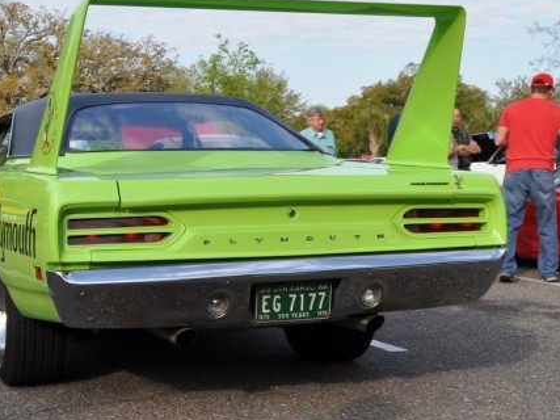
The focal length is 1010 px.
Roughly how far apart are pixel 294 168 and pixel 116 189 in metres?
1.09

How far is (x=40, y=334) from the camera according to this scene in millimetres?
4276

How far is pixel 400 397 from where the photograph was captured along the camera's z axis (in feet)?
14.5

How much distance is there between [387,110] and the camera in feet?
253

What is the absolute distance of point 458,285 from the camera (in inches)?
167

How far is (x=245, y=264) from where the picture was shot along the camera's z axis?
3.81m

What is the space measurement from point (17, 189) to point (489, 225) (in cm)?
200

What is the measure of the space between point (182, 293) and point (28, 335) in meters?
0.95

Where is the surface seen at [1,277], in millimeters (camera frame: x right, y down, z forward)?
(-1207, 295, 4301)

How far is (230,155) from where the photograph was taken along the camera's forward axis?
4.87 m

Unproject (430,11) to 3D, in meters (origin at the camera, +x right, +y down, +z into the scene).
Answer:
(0.68, -0.90, 4.67)

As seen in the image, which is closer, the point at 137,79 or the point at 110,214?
the point at 110,214

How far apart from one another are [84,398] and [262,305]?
39.1 inches

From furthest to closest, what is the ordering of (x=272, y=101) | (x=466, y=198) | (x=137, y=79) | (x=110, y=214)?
(x=137, y=79), (x=272, y=101), (x=466, y=198), (x=110, y=214)

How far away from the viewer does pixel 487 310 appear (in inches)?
271

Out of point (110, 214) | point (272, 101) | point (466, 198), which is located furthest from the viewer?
point (272, 101)

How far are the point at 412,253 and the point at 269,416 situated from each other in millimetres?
871

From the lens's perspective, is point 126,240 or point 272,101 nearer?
point 126,240

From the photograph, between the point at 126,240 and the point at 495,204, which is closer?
the point at 126,240

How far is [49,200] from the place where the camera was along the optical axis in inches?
142

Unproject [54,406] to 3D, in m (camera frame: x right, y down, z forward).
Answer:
(-0.94, 0.82, 4.16)

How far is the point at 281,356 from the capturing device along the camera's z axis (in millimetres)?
5242

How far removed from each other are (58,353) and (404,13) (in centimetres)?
218
